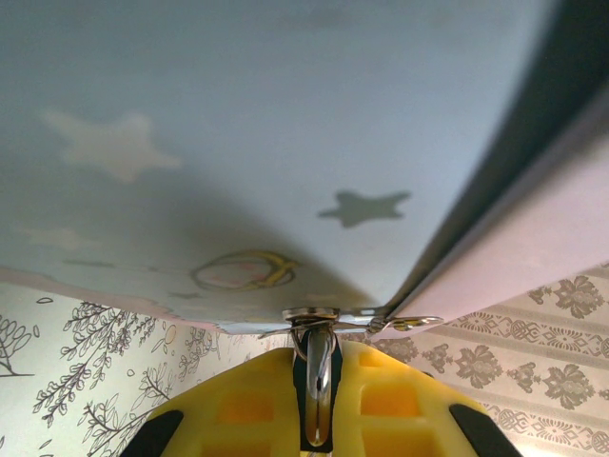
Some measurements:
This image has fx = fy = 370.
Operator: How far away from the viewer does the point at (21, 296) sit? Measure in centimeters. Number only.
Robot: 9.0
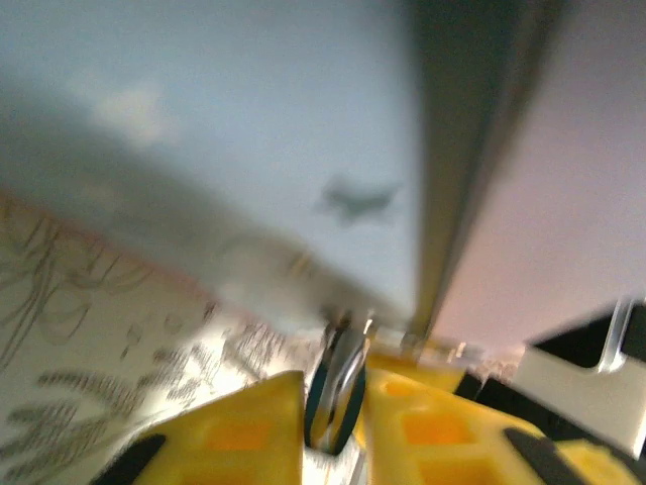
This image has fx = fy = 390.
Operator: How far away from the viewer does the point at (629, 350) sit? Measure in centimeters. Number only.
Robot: 14.4
